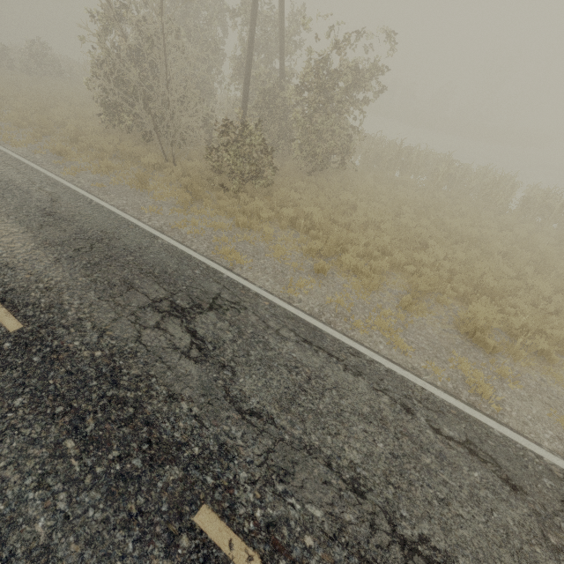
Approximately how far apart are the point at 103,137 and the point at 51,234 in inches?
341

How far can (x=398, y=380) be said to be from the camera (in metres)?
5.10

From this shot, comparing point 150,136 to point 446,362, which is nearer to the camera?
point 446,362

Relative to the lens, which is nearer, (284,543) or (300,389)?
(284,543)

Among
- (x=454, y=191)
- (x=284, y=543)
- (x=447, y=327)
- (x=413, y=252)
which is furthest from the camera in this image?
(x=454, y=191)

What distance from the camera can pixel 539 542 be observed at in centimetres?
346

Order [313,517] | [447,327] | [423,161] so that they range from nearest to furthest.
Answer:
1. [313,517]
2. [447,327]
3. [423,161]

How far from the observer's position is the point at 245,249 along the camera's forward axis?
26.2 feet

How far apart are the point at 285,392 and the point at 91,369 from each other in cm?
297

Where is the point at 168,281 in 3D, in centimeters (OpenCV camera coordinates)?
(-247, -1, 614)

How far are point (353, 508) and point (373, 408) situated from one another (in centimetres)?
146

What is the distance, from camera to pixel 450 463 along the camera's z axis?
13.3 ft

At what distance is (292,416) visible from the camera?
13.8 feet

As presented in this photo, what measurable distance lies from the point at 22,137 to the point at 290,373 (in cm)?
1552

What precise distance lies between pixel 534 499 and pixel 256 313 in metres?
5.01

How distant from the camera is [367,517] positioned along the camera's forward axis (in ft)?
11.0

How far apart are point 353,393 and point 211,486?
2.51 meters

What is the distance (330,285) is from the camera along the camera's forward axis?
7285 mm

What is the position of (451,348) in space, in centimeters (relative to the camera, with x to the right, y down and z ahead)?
(372, 146, 619)

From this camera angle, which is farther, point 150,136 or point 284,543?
point 150,136

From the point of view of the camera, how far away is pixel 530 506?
3775 millimetres
